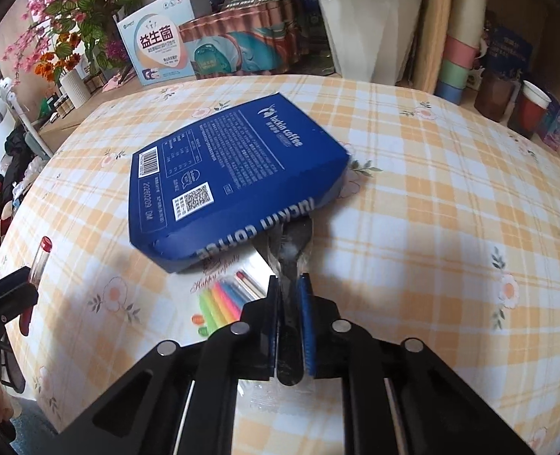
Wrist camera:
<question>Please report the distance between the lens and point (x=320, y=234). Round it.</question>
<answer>0.16 m</answer>
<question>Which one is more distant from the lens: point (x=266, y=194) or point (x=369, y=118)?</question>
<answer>Point (x=369, y=118)</answer>
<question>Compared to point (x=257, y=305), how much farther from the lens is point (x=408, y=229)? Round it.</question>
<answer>0.06 m</answer>
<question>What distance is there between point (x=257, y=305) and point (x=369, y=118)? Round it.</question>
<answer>0.23 m</answer>
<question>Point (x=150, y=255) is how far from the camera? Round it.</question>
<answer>0.13 m</answer>
